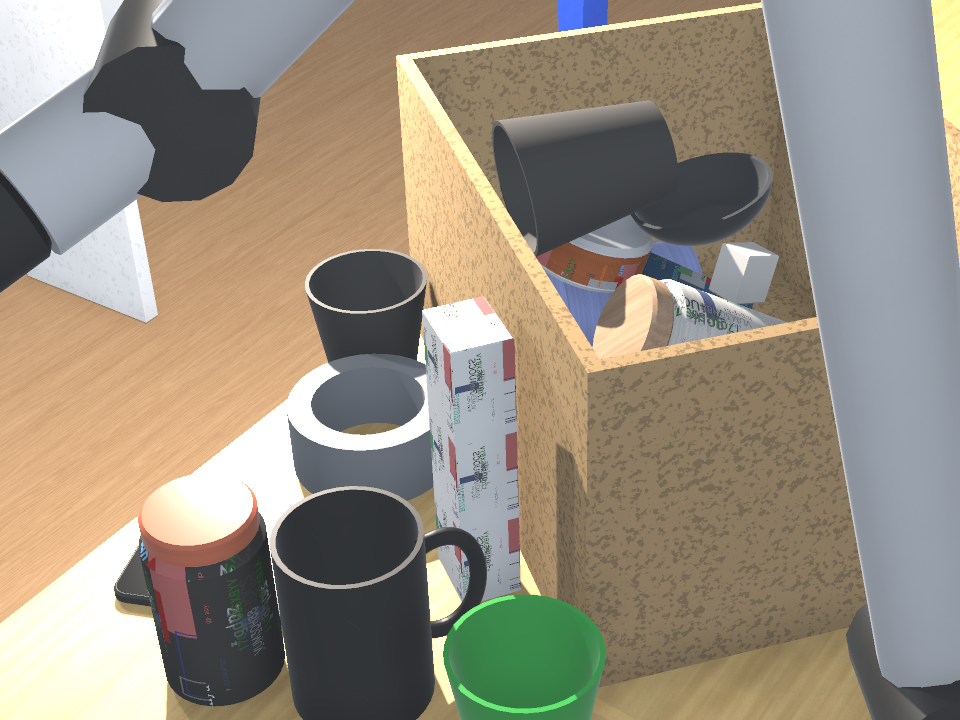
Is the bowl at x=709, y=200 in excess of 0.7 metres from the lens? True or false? true
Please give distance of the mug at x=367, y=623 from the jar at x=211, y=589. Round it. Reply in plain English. Straight-line distance, the mug at x=367, y=623 to the jar at x=211, y=589: 0.09 metres.
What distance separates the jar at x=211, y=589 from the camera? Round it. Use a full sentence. The distance between the camera and the jar at x=211, y=589 comes out to 0.80 metres.
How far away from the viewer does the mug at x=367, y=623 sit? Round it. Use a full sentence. The depth of the mug at x=367, y=623 is 0.78 metres.
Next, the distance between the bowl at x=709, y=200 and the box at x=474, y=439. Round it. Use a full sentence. distance from the bowl at x=709, y=200 to the box at x=474, y=439 is roughly 0.32 metres
